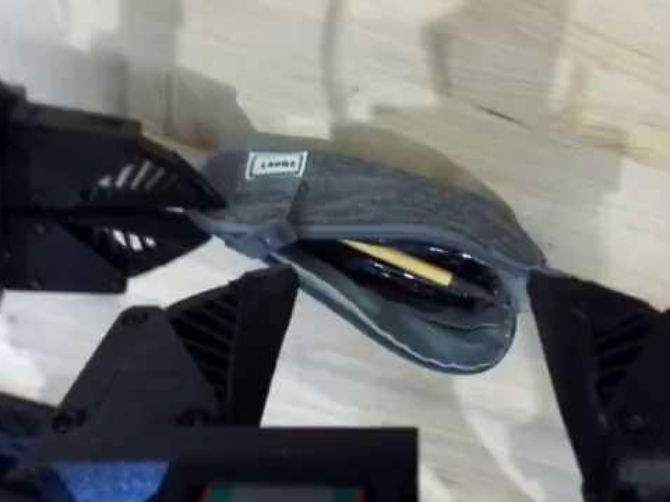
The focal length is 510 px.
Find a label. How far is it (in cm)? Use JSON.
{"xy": [268, 162], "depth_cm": 31.5}
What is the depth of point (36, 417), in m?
0.469
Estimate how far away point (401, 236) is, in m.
0.264
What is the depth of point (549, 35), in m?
0.309
